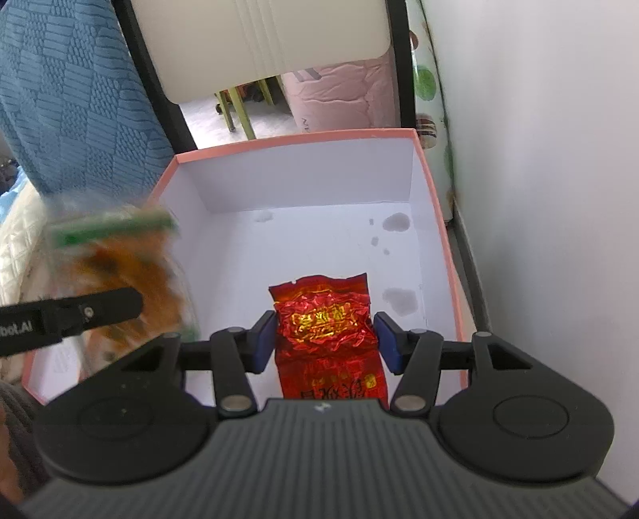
[request] From the camera's viewpoint, is the crinkled red foil packet seen at (327, 319) closer in than the white wall seen at (539, 200)?
[reply] yes
[request] Say the depth of the spot at (291, 270). Answer in cm. Digits only.
[reply] 33.1
[request] For this image, is the camera closer to the spot at (316, 195) or not, when compared with the spot at (230, 63)?
[reply] no
